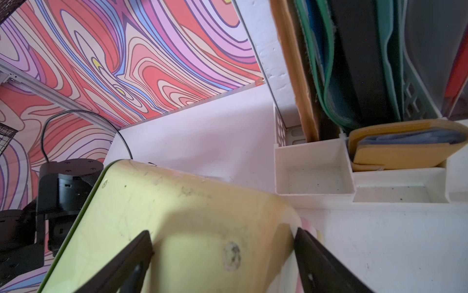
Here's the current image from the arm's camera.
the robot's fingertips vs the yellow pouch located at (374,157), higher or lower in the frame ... lower
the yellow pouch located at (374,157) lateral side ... right
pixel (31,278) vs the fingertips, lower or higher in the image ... lower
